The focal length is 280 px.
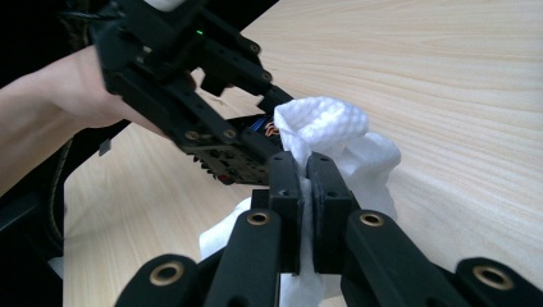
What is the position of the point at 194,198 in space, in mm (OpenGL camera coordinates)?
(-77, -45, -277)

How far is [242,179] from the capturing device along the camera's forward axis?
0.22 m

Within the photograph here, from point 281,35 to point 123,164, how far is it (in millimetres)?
315

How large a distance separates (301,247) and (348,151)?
53 mm

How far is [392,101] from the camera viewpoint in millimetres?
238

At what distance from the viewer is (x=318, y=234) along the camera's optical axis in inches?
2.97

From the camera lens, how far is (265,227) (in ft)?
0.21

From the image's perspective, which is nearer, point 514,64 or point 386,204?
point 386,204

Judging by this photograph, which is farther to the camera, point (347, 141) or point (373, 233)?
point (347, 141)

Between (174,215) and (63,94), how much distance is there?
14.0 centimetres

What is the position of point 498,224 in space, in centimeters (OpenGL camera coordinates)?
(11.9, -3.7, -14.4)

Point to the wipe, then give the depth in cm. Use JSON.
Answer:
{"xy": [327, 125], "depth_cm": 10.9}

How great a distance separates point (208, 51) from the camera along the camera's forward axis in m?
0.18

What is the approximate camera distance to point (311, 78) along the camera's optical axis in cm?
32.2

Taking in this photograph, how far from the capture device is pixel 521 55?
20.7 centimetres

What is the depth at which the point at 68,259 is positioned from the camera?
308 millimetres

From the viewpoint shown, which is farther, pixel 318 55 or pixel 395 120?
pixel 318 55

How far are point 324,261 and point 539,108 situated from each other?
0.631ft

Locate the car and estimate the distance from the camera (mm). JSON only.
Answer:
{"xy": [252, 131], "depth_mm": 174}
